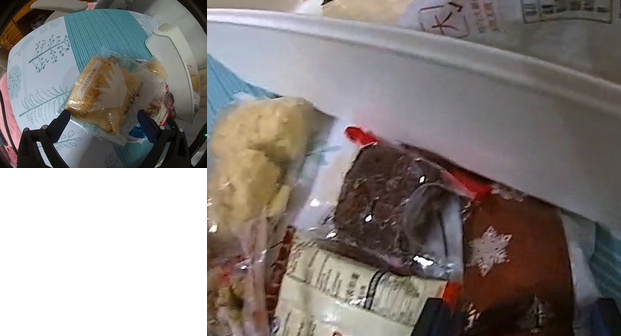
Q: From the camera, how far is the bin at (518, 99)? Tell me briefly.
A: About 0.073 metres.
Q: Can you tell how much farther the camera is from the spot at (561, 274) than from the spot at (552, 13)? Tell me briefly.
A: Approximately 0.040 metres.
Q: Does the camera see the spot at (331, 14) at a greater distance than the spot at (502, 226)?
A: yes
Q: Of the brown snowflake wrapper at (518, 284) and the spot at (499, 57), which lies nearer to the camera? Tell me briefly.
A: Going with the spot at (499, 57).
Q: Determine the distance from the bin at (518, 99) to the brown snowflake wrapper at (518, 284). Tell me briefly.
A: Best guess: 0.065 metres.
